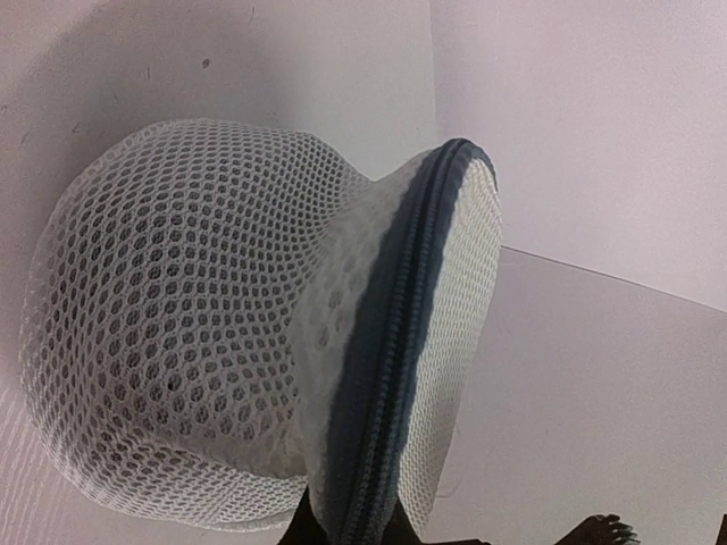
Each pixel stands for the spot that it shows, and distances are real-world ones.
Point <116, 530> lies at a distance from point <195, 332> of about 0.163 metres.
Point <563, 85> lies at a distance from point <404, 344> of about 0.607 metres.
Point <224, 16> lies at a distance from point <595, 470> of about 0.989 metres.
